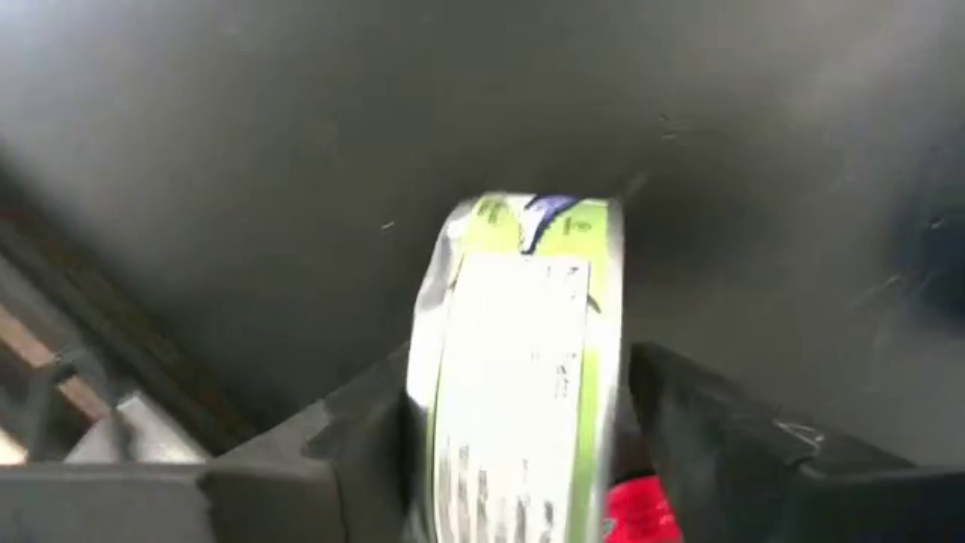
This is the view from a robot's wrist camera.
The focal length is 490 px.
Operator: How far must the fingertips go to be at the tin at [526, 377]? No need to be exact. Reply in plain English.
Robot: I estimate 4 centimetres.
